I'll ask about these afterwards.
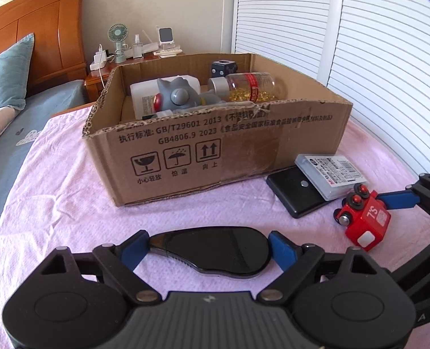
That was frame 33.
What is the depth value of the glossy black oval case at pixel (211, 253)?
The camera is separated from the glossy black oval case at pixel (211, 253) by 13.2 centimetres.
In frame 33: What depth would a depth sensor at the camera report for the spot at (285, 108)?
Measured from the camera, the spot at (285, 108) is 15.6 centimetres away.
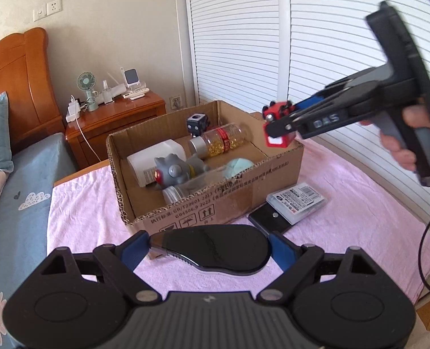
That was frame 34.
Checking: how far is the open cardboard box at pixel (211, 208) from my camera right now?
The estimated depth of the open cardboard box at pixel (211, 208) from the camera is 24.0 centimetres.
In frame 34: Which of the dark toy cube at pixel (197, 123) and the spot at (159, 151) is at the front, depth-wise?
Measured from the camera, the closer of the dark toy cube at pixel (197, 123) and the spot at (159, 151) is the spot at (159, 151).
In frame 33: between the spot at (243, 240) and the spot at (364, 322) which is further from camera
Ranking the spot at (243, 240) and the spot at (364, 322) by depth, the farther comes out as the spot at (243, 240).
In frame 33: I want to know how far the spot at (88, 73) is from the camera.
The spot at (88, 73) lies at roughly 80.0 centimetres from the camera.
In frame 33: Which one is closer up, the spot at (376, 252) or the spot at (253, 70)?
Comparing how far the spot at (376, 252) and the spot at (253, 70) are from the camera, the nearer is the spot at (376, 252).
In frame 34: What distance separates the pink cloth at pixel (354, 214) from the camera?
The camera's distance to the pink cloth at pixel (354, 214) comes out to 26.9 centimetres.
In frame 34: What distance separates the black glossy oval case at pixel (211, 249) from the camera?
Looking through the camera, the black glossy oval case at pixel (211, 249) is about 12.8 centimetres away.
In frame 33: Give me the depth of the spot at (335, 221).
Along the camera's viewing axis, the spot at (335, 221) is 16.7 centimetres out.
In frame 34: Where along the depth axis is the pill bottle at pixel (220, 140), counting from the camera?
The pill bottle at pixel (220, 140) is at a depth of 35.4 centimetres.
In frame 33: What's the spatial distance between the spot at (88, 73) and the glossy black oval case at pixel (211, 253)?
The straight-line distance between the spot at (88, 73) and the glossy black oval case at pixel (211, 253) is 105.2 centimetres.
